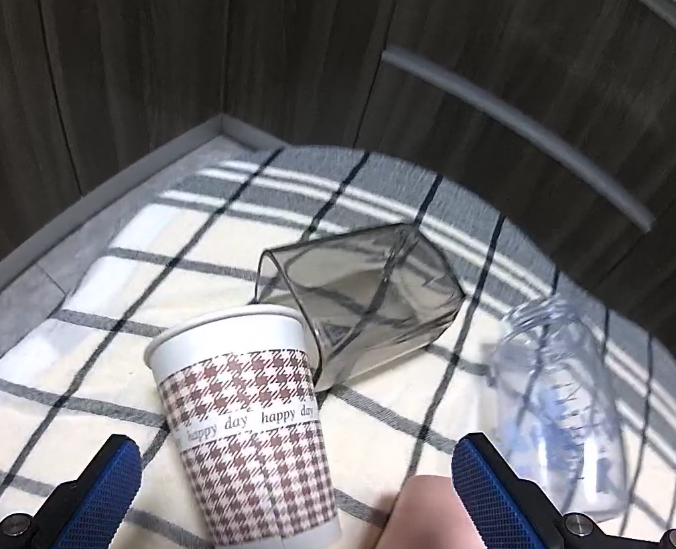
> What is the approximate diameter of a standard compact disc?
About 12 centimetres.
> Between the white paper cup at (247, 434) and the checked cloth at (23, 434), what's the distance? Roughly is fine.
13cm
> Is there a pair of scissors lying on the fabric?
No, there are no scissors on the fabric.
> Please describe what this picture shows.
The picture shows a patterned paper cup, a tinted transparent tumbler lying on its side and a clear bottle on a checked cloth, with two blue-padded gripper fingers at the lower edge and dark wood-grain panels behind.
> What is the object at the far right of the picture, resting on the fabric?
It is a clear, empty bottle with measurement markings on its side.
